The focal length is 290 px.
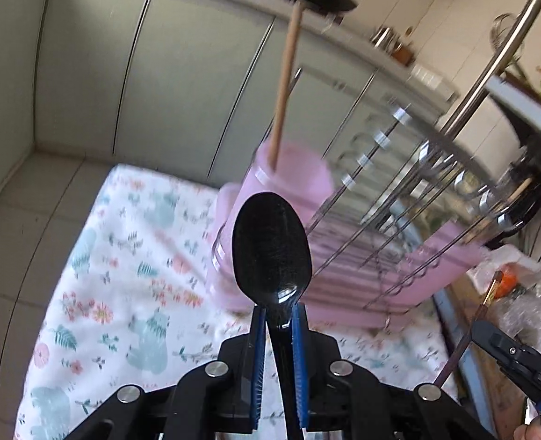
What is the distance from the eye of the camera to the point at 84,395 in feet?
0.529

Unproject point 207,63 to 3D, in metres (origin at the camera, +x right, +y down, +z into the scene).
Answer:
(-0.199, -0.495, 0.801)

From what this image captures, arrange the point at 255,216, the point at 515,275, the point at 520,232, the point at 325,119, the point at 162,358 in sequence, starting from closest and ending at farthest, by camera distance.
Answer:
the point at 255,216, the point at 162,358, the point at 515,275, the point at 520,232, the point at 325,119

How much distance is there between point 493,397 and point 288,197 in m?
0.481

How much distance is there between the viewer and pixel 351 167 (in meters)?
1.152

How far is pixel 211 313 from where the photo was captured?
0.275 meters

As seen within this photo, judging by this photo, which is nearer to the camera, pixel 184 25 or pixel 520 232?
pixel 520 232

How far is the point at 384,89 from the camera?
36.10 inches

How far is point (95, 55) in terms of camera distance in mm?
693

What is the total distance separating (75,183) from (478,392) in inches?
50.43

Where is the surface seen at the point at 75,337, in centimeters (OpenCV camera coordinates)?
(-17.0, 9.7, 19.1)

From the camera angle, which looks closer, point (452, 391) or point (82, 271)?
point (82, 271)

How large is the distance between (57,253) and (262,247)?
839mm

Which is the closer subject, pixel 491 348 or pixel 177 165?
pixel 491 348

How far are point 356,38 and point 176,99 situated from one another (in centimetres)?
62.3

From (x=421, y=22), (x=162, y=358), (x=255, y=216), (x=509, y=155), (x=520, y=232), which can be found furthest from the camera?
(x=421, y=22)

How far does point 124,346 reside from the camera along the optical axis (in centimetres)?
21.1

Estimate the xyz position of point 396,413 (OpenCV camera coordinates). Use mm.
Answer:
(34, 52, 60)

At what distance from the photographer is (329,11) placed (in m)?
0.901

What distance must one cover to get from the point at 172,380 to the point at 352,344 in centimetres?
21.5

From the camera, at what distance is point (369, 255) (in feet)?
1.250

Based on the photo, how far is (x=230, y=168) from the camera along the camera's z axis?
1.106 meters

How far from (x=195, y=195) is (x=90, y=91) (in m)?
0.772
